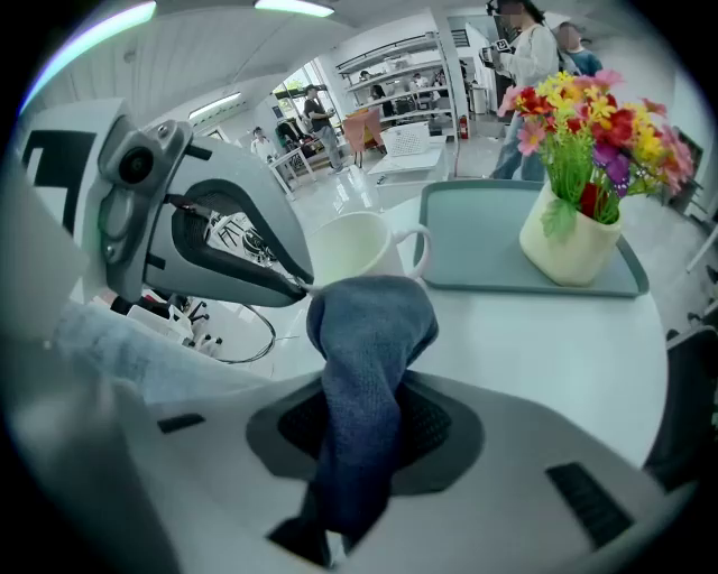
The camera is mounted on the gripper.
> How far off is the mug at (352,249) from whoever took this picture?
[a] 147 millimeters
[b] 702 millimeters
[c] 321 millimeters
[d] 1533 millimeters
a
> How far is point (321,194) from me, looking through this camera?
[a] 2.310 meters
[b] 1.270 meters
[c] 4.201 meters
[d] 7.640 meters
a
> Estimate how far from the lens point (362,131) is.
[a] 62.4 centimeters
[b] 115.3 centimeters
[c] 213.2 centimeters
c
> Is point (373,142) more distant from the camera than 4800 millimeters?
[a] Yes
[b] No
b
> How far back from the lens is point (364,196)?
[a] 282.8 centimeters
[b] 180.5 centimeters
b
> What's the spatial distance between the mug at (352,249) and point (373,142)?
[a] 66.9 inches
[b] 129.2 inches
b
